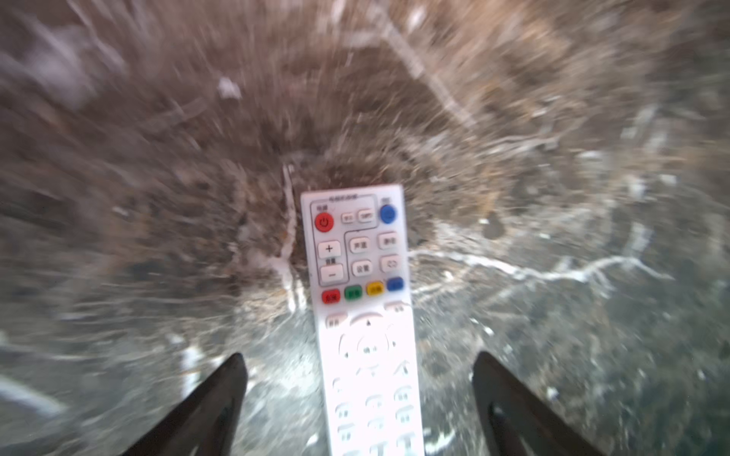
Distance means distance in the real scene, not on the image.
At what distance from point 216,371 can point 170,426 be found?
0.019m

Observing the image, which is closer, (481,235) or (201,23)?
(201,23)

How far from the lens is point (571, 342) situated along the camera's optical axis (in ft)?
0.575

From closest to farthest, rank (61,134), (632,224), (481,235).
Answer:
(61,134) → (481,235) → (632,224)

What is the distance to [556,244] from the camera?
0.166 metres

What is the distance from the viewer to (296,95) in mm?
126

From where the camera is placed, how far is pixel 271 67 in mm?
123

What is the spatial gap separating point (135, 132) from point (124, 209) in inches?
1.28

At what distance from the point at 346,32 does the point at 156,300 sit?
0.152 m

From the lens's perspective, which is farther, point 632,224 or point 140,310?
point 632,224

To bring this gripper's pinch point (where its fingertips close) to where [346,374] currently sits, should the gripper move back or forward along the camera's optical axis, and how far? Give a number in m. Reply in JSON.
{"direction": "forward", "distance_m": 0.041}

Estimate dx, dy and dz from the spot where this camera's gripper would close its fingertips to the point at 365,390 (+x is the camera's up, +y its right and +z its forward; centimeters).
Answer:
(-3.6, 0.5, 4.6)

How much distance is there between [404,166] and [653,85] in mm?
185

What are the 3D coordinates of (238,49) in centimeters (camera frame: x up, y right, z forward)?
(7.4, -5.5, 11.9)

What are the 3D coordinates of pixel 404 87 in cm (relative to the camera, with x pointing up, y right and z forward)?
(6.6, 2.5, 13.7)

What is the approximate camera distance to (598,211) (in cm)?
17.1

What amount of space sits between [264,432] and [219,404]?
80 mm

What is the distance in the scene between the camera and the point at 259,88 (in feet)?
0.401

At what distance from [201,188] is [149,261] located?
0.039 m

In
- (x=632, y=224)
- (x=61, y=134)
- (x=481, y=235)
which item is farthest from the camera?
(x=632, y=224)

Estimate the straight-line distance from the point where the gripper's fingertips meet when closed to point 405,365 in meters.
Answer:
0.060

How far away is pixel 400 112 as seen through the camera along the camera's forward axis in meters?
0.138

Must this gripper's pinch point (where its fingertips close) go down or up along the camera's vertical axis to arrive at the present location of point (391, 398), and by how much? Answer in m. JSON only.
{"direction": "down", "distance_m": 0.044}

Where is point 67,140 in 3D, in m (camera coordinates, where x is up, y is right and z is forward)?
(0.031, -0.123, 0.109)

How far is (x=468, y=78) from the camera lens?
144mm

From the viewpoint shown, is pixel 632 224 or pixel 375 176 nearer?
pixel 375 176

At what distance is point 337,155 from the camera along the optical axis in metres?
0.133
